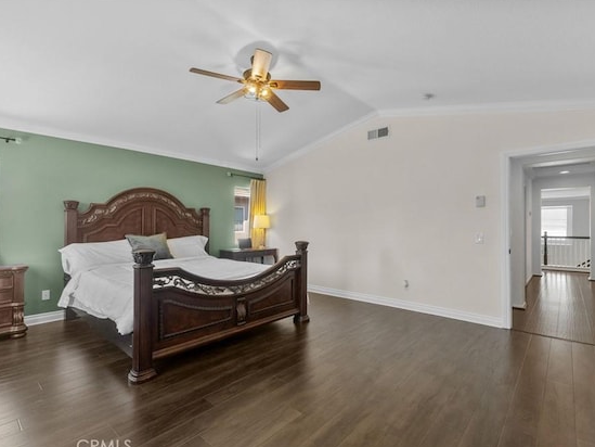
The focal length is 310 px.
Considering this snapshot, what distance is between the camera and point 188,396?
87.9 inches

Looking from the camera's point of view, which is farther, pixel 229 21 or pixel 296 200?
pixel 296 200

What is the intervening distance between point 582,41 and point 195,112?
396 centimetres

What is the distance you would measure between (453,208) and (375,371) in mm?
2528

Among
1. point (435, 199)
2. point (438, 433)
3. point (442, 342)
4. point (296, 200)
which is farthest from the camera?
point (296, 200)

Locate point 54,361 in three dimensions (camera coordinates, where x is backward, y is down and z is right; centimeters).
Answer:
(-284, 125, -219)

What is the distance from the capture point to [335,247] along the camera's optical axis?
17.7ft

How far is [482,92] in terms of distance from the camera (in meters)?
3.39

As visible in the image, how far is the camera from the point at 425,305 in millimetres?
4277

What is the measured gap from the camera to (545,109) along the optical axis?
340cm

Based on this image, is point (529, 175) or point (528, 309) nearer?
point (528, 309)

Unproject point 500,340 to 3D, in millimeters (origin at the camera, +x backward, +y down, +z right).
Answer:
(-3229, 1258, 2191)

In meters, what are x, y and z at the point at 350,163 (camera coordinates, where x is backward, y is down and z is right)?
(-5.17, -1.02, 0.91)

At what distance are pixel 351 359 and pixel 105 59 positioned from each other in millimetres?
3612

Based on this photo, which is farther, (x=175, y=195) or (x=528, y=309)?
(x=175, y=195)

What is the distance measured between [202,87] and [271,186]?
3084mm

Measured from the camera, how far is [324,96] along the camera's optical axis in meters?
4.06

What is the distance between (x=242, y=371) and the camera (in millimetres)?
2597

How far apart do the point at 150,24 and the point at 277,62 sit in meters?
1.20

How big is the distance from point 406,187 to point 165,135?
3.68 metres

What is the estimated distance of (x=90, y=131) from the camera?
4227 mm

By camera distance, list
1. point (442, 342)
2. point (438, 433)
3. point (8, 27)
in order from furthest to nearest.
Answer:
point (442, 342), point (8, 27), point (438, 433)

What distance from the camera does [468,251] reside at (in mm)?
3934
